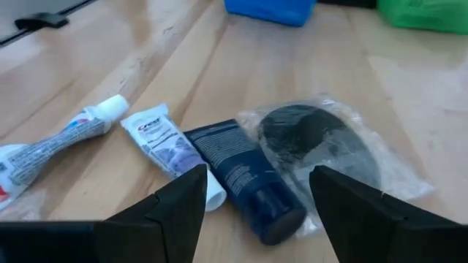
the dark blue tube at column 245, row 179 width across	3.0 cm
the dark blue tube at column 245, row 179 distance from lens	12.8 cm
